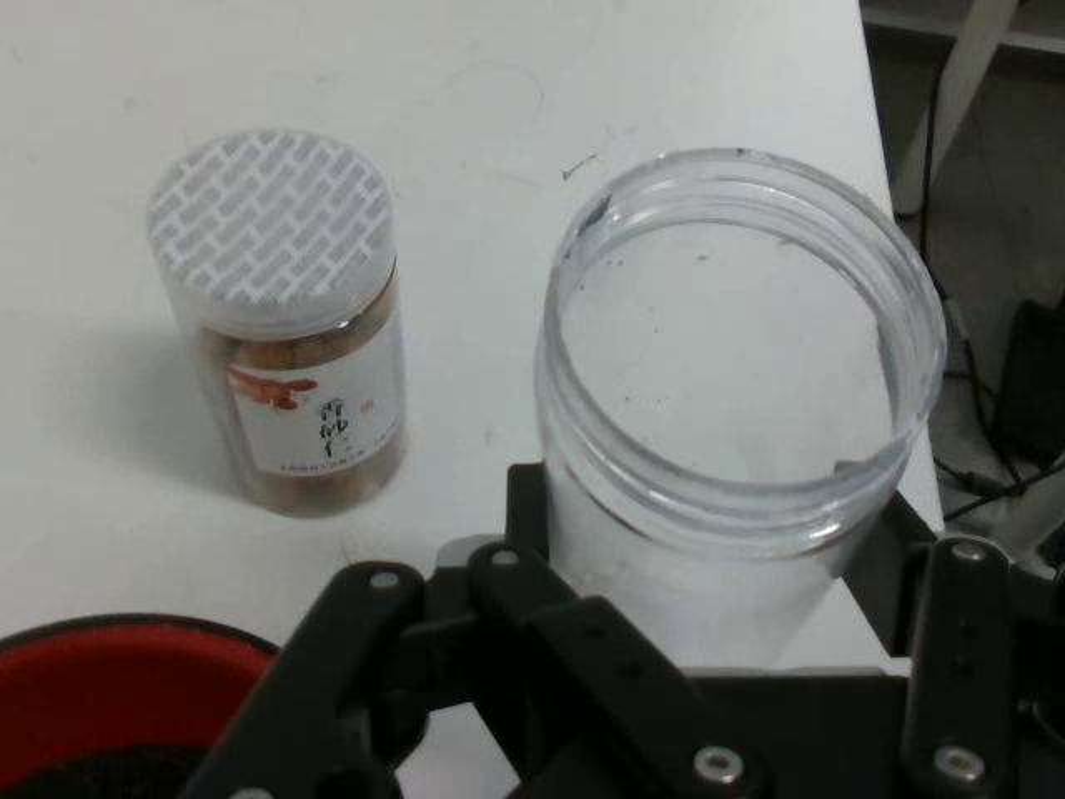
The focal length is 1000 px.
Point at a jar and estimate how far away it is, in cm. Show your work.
Location: (272, 223)
Endpoints: (194, 353), (396, 285)
Size in pixels = sqrt((396 - 194)^2 + (353 - 285)^2) = 213 px
Physical size ≈ 5.9 cm
Distance = focal length * physical size / size in pixels = 1000 * 5.9 / 213 = 27.7 cm
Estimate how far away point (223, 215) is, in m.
0.27
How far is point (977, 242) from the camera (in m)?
1.20
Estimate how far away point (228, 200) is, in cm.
27.2
